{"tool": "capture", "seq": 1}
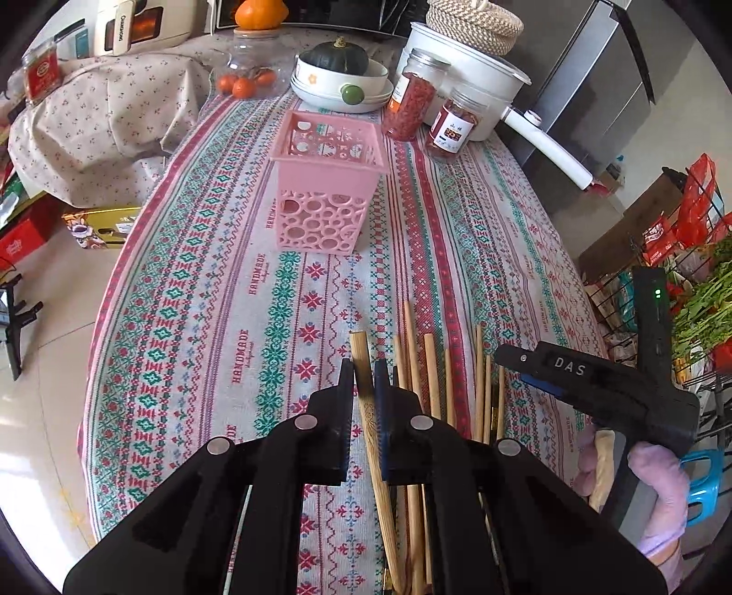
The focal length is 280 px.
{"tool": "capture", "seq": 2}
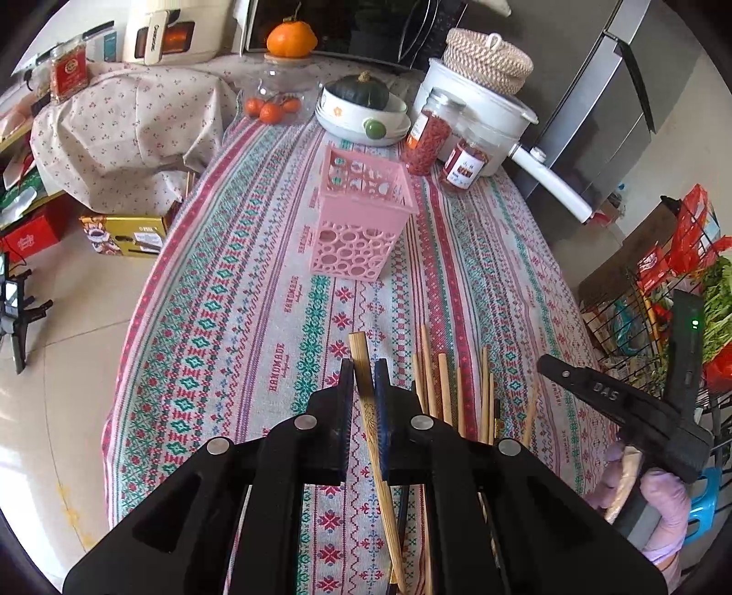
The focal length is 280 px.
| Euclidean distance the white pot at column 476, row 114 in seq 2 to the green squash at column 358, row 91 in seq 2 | 20.6 cm. |
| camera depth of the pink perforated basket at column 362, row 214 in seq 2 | 21.9 cm. |
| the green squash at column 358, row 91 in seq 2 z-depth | 38.2 cm. |
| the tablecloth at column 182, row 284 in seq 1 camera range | 20.4 cm. |
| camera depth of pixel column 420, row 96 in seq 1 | 32.7 cm. |
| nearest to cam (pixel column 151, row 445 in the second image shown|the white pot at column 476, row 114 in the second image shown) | Pixel column 151, row 445 in the second image shown. |
